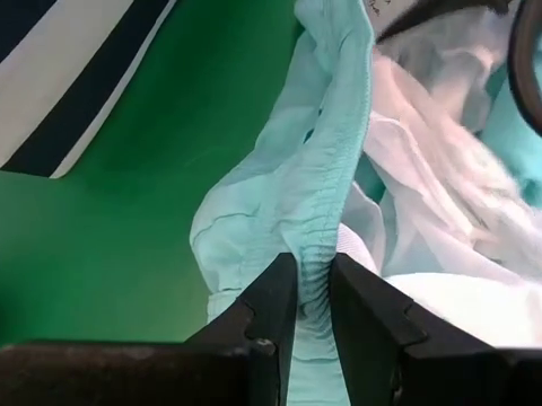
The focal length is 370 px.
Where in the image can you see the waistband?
[323, 193]

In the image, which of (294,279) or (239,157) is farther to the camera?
(239,157)

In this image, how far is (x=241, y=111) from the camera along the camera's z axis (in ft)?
1.047

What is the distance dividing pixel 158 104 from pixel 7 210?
16.1 cm

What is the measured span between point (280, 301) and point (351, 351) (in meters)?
0.022

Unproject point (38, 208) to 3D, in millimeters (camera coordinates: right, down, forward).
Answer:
(-201, 4, 312)

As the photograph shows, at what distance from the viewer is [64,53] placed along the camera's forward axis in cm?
20.3

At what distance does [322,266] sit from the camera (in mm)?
103

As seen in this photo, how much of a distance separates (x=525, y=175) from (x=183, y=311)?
266mm

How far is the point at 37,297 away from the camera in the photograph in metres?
0.296

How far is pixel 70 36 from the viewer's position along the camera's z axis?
0.198 m

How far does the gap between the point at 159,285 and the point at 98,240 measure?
6.6 centimetres

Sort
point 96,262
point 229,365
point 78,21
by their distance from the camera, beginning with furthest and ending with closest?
1. point 96,262
2. point 78,21
3. point 229,365

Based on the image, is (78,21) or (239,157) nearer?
(78,21)

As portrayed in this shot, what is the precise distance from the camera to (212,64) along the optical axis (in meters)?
0.331

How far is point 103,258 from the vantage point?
0.983ft

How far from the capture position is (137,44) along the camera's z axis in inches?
11.75

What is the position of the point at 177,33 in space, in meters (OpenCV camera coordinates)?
(-0.087, -0.159, 0.341)
